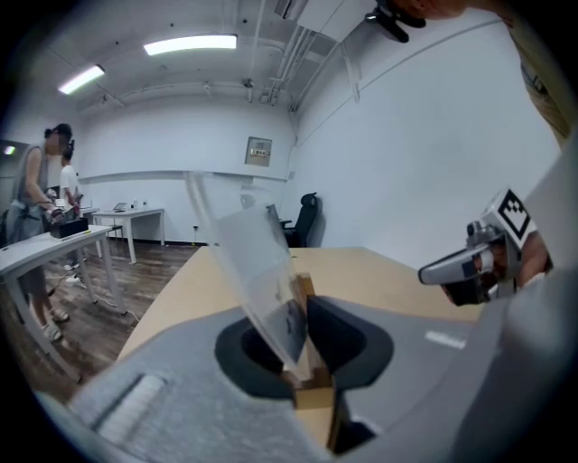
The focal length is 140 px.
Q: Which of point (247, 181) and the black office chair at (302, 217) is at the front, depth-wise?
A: black office chair at (302, 217)
